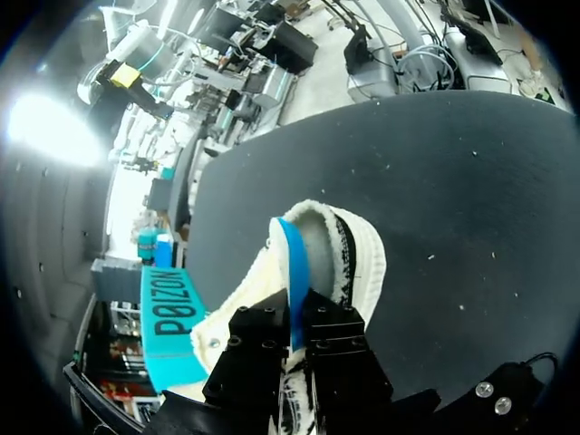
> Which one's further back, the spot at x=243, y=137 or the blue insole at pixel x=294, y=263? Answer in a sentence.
Checking the spot at x=243, y=137 against the blue insole at pixel x=294, y=263, the farther from the camera turns out to be the spot at x=243, y=137.
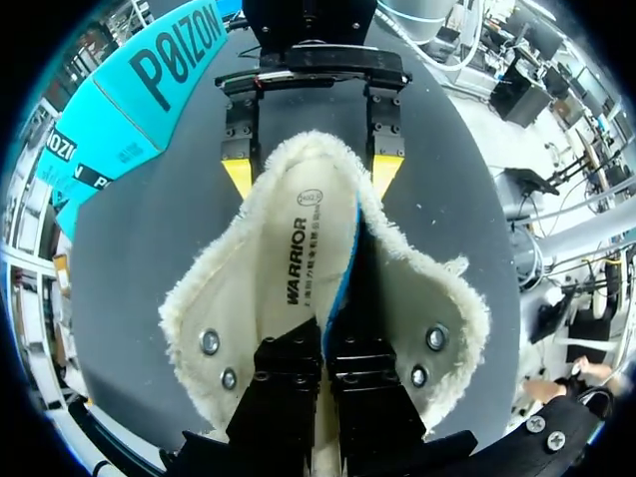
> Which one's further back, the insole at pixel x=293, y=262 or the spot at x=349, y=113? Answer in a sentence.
Checking the insole at pixel x=293, y=262 against the spot at x=349, y=113, the farther from the camera turns out to be the spot at x=349, y=113.
